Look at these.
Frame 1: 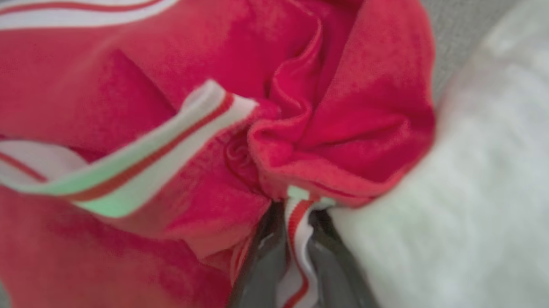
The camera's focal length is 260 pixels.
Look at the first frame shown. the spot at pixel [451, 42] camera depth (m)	0.113
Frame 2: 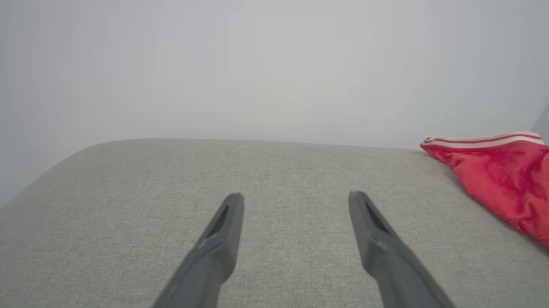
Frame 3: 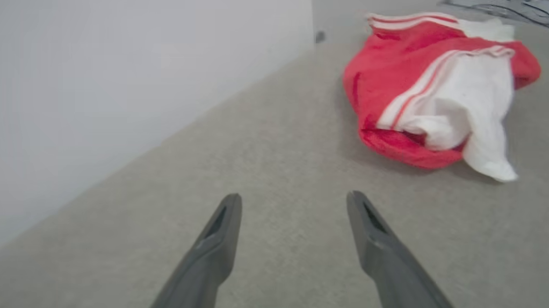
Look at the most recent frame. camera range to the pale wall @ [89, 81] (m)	0.388
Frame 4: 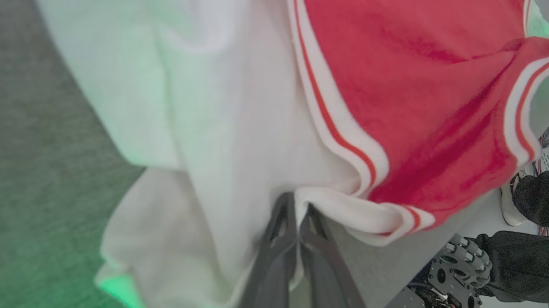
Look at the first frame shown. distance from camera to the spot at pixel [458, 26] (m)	0.114
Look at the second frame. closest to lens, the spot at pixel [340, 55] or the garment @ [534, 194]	garment @ [534, 194]
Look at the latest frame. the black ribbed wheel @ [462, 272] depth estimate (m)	0.510
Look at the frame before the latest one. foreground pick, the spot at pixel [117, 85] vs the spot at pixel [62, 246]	spot at pixel [62, 246]
